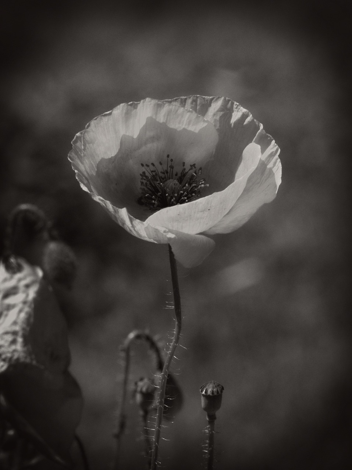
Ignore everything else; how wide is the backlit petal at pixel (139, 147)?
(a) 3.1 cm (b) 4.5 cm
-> b
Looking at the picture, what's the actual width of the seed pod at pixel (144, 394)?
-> 0.7 cm
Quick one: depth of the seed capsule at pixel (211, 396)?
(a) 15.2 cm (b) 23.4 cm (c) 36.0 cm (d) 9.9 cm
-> b
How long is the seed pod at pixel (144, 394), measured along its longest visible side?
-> 1.2 cm
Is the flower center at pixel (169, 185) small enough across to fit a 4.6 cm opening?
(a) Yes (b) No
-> a
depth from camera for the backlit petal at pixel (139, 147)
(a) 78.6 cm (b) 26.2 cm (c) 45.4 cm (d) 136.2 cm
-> b
